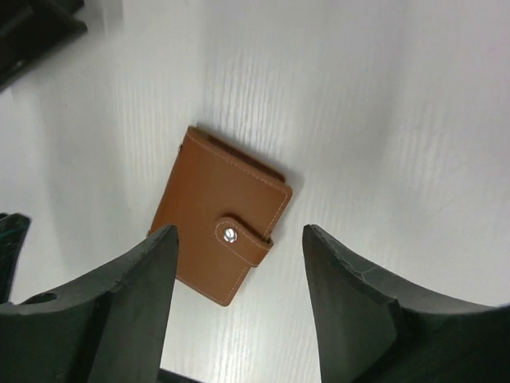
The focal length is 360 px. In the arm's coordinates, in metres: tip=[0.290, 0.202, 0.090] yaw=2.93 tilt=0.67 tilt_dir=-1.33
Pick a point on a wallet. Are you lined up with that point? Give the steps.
Wallet: at (221, 216)
Going straight down, the gripper lands at: (278, 186)
Gap right in the image: about -0.037 m
Gap up in the image: about -0.022 m
Image right, in the arm's axes = (cos(yaw), sin(yaw)) = (cos(2.93), sin(2.93)) = (-0.978, 0.210)
Image up, in the arm's axes = (-sin(yaw), cos(yaw)) = (-0.210, -0.978)
Move = gap right * image right + gap up * image up = -0.037 * (-0.978, 0.210) + (-0.022) * (-0.210, -0.978) = (0.041, 0.014) m
Goal = tip + move = (0.290, 0.202) + (0.041, 0.014) = (0.331, 0.216) m
Distance to move = sqrt(0.041^2 + 0.014^2) = 0.043 m
Lined up (within 0.02 m)? 0.043 >= 0.02, so no
